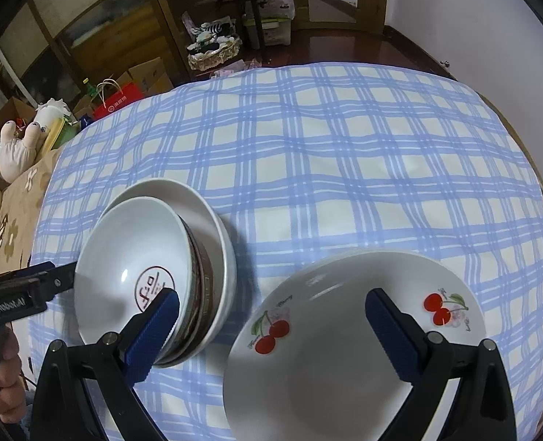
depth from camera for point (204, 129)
About 24.4 centimetres

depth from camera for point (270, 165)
About 20.8 centimetres

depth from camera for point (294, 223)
About 18.0 centimetres

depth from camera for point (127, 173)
About 24.5 centimetres

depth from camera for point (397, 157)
About 19.8 centimetres

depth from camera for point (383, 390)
About 11.6 centimetres

